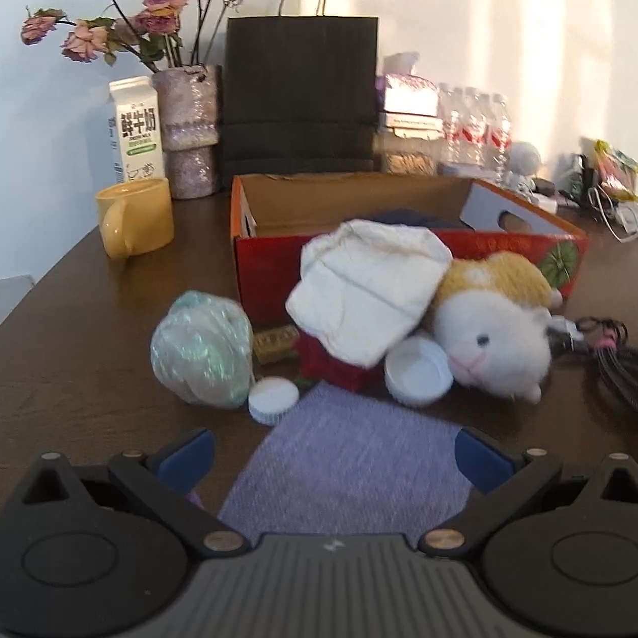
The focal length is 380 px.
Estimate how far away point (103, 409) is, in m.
0.206
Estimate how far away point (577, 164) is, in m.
0.723
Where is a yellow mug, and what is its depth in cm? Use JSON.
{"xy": [135, 217], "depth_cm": 36.9}
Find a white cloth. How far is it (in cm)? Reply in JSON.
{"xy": [368, 288], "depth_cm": 22.0}
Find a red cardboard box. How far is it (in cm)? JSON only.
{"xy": [269, 274], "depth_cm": 25.5}
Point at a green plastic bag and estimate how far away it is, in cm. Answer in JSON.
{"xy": [201, 348], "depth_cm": 18.6}
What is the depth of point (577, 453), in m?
0.189
